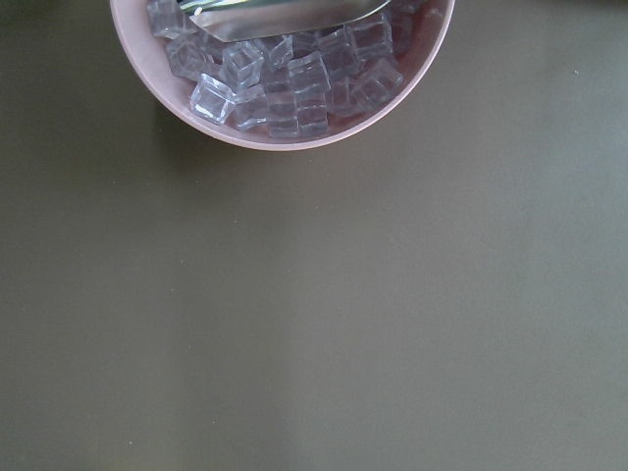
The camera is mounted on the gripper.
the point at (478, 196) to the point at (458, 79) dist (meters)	0.09
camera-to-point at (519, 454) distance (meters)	0.36
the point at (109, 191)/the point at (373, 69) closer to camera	point at (373, 69)
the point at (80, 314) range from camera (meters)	0.37
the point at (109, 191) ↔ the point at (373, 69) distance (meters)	0.23
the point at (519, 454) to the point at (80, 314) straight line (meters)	0.37
